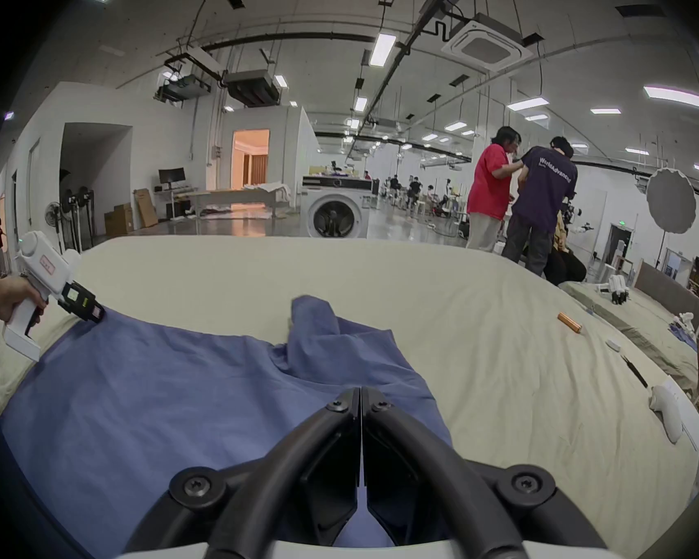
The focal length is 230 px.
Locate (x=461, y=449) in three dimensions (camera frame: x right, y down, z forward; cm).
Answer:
(10.7, 16.6, 17.0)

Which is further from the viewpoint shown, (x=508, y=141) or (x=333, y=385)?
(x=508, y=141)

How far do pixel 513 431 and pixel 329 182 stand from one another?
1.93 metres

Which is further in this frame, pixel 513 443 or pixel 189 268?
pixel 189 268

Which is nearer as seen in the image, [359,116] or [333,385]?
[333,385]

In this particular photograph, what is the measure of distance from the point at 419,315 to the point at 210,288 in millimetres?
424

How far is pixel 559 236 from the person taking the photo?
1504 mm

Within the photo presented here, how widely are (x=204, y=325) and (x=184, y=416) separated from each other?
0.17 m

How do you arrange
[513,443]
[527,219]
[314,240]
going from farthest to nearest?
[527,219]
[314,240]
[513,443]

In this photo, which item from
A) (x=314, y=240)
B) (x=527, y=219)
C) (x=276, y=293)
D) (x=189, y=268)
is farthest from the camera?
(x=527, y=219)

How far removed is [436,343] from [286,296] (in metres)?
0.28

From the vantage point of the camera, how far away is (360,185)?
184.2cm

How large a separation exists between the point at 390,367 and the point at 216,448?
21.3 centimetres

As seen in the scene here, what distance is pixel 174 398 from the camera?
0.628ft

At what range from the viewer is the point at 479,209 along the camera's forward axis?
174.9cm

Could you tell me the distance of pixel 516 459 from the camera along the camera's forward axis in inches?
5.69

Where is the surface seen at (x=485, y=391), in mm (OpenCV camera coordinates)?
(169, 141, 236)

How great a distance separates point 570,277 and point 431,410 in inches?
81.93

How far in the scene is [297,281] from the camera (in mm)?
500

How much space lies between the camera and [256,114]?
530.2 centimetres

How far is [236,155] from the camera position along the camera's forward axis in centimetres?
584.4

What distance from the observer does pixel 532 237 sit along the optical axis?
1406 mm

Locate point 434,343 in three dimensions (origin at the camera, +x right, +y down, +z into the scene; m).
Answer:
(0.129, 0.097, 0.328)
